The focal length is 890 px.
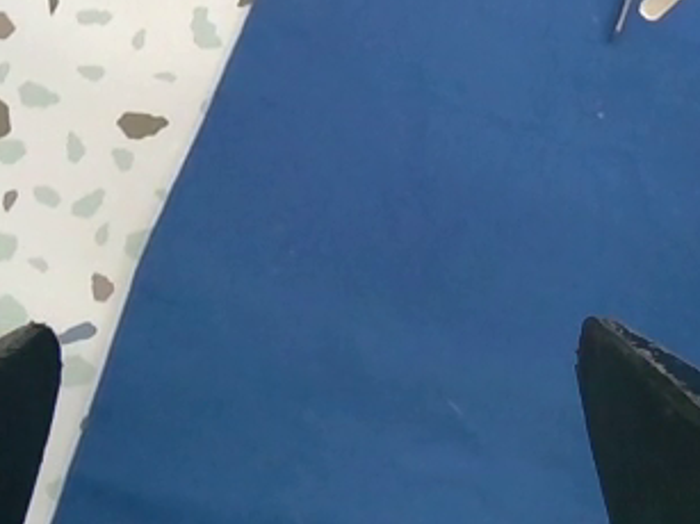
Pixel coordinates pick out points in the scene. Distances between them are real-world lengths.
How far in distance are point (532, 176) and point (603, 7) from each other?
0.075 m

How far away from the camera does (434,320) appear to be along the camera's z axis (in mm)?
331

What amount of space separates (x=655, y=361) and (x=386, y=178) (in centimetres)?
22.4

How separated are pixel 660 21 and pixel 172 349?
0.227m

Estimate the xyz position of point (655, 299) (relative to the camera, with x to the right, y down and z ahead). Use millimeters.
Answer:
(113, 14, 328)

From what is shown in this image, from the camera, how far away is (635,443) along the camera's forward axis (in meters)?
0.121

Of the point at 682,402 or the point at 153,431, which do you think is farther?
the point at 153,431

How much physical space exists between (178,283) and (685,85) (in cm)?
20.9

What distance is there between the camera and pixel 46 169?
349 millimetres

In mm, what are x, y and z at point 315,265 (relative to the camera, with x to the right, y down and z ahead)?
(-13, 1, 335)

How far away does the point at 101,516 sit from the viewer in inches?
12.99

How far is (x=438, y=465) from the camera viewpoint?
325mm

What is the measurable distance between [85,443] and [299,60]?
0.165m

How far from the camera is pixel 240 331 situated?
334 millimetres

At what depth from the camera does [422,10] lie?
345mm

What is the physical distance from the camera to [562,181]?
13.19 inches

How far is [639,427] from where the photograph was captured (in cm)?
11.8

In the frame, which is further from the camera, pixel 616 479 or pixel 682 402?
pixel 616 479

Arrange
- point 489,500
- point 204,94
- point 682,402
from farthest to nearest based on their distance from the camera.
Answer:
point 204,94 > point 489,500 > point 682,402

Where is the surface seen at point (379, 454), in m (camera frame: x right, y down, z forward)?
(0.011, 0.069, 0.326)

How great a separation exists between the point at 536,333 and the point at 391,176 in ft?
0.262

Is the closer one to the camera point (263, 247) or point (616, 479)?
point (616, 479)

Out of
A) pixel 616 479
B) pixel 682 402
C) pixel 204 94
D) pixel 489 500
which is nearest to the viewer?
pixel 682 402
